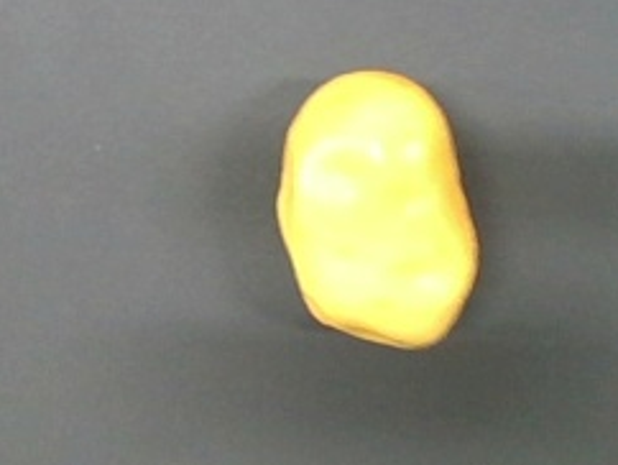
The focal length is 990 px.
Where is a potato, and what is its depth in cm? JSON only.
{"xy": [379, 208], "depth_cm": 32.0}
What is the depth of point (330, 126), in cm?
32.3
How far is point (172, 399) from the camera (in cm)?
37.9
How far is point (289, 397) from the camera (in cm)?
37.7
